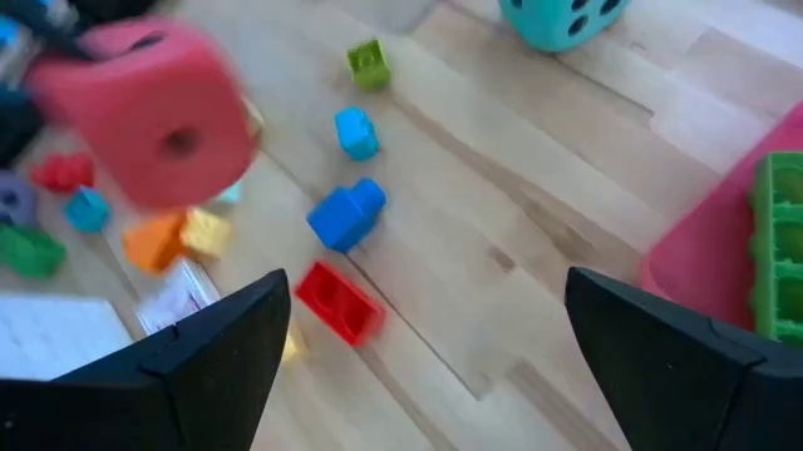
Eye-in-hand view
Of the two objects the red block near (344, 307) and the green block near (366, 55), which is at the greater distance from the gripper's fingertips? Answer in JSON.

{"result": "green block"}

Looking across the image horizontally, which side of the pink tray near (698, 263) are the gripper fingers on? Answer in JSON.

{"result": "left"}

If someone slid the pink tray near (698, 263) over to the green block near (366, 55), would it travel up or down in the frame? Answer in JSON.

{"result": "up"}

